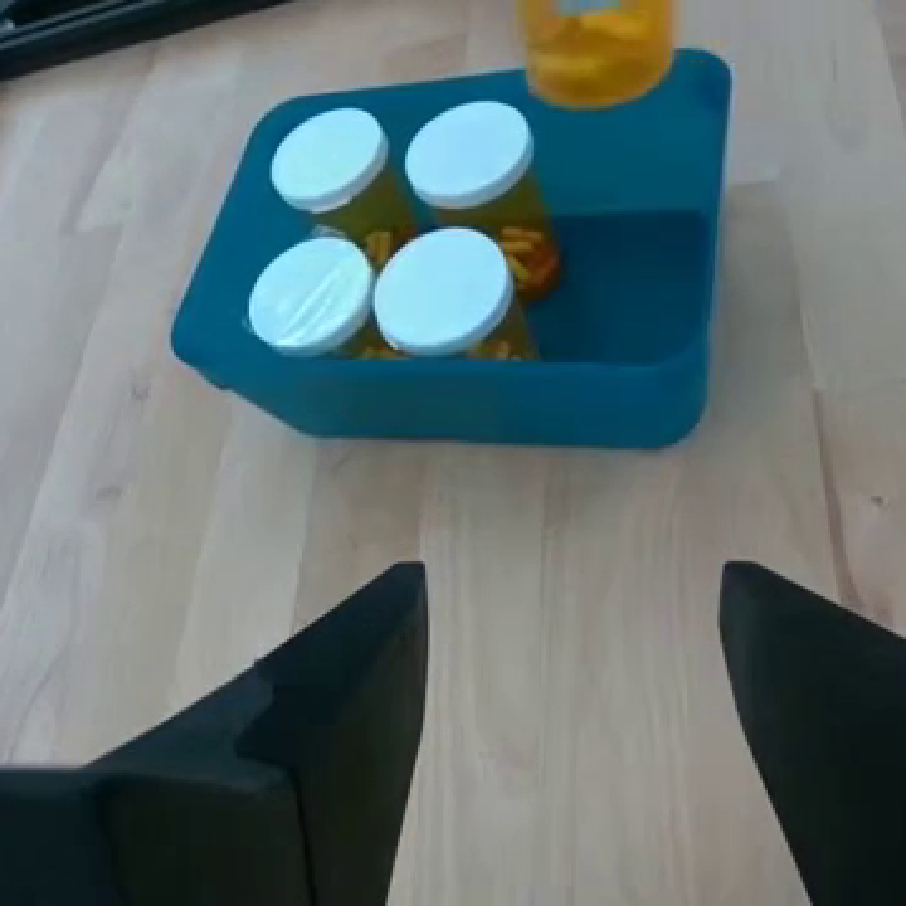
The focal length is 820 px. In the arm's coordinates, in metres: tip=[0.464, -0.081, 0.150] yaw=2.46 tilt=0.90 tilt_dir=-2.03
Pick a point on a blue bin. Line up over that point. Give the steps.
Blue bin: pixel (663, 300)
Spot straight below the gripper: (680, 777)
Gap right in the picture ≈ 0.012 m (as if seen from straight overhead; perspective puts the point's pixel left of the landing spot)
Gap up in the picture ≈ 0.169 m
Picture right, in the arm's axes = (cos(yaw), sin(yaw)) = (cos(2.46), sin(2.46)) = (-0.777, 0.630)
Picture up, in the arm's axes = (-sin(yaw), cos(yaw)) = (-0.630, -0.777)
Move = gap right * picture right + gap up * picture up = 0.012 * (-0.777, 0.630) + 0.169 * (-0.630, -0.777) = (-0.116, -0.124) m
Target = tip + move = (0.464, -0.081) + (-0.116, -0.124) = (0.348, -0.205) m
Distance to move = sqrt((-0.116)^2 + (-0.124)^2) = 0.170 m
Already lined up (within 0.02 m)? 0.170 >= 0.02, so no
